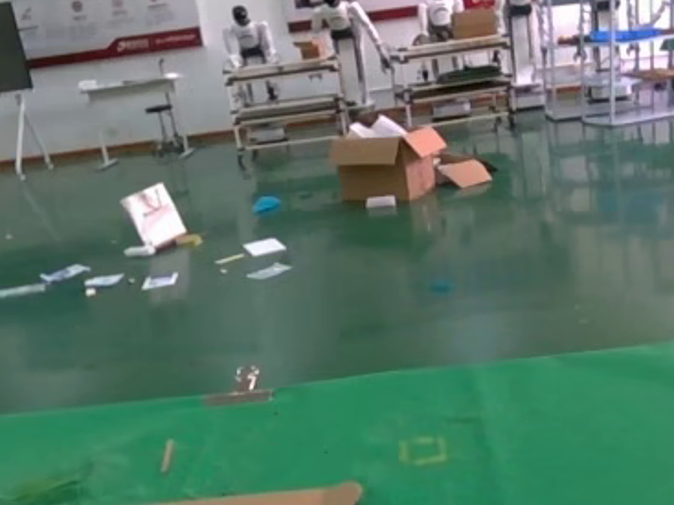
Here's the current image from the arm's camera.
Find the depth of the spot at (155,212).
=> 401.4 cm or so.
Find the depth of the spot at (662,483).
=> 52.2 cm or so.
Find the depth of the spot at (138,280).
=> 390.1 cm or so.
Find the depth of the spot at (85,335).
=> 327.4 cm or so.
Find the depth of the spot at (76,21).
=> 708.8 cm or so.
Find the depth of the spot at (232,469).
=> 64.6 cm or so.
